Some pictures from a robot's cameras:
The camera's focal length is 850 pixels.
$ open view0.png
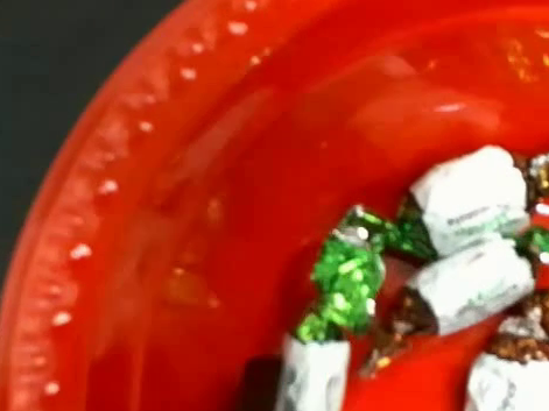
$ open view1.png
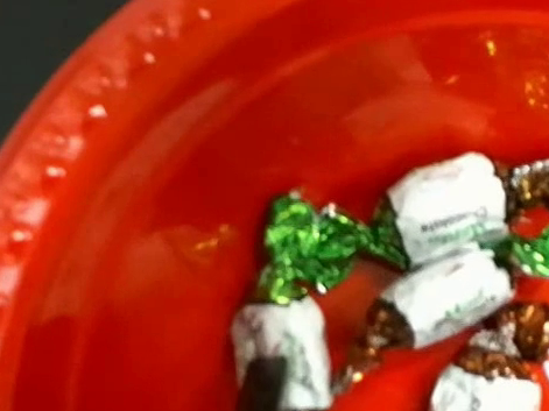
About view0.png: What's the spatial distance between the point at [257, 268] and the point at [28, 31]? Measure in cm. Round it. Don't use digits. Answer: Seven centimetres.
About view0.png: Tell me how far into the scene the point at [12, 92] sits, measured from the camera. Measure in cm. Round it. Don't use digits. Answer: Nineteen centimetres.
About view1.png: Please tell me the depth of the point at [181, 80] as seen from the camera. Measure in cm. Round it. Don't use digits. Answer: Thirteen centimetres.
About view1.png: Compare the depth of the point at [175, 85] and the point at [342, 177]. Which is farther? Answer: The point at [342, 177].
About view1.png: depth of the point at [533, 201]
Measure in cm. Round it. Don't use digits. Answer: Sixteen centimetres.
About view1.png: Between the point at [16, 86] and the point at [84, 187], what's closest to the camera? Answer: The point at [84, 187].
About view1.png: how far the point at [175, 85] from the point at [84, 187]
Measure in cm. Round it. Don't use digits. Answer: Two centimetres.
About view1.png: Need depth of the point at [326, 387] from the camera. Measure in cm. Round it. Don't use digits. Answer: Sixteen centimetres.
